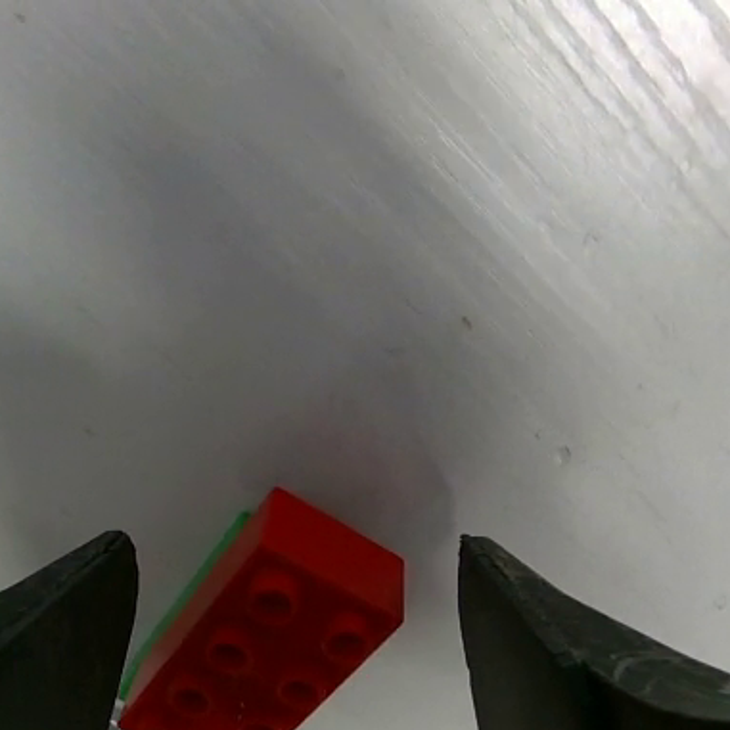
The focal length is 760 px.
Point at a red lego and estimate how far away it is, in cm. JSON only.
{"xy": [299, 602], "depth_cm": 14.2}
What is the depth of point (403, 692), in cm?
19.0
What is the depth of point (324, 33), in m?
0.114
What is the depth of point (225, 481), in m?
0.160
